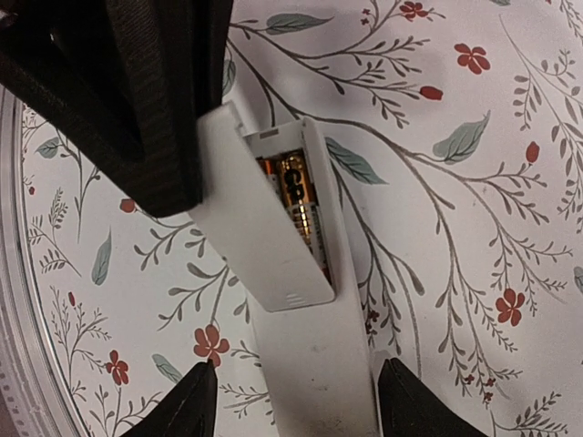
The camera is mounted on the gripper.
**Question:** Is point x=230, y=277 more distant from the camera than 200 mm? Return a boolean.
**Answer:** false

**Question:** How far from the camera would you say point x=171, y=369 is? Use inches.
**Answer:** around 4.9 in

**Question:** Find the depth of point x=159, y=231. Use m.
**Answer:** around 0.133 m

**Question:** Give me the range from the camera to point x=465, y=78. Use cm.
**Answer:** around 10.8 cm

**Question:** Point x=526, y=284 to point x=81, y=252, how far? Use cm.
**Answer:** around 21.3 cm

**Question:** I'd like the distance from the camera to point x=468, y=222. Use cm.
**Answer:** around 10.3 cm

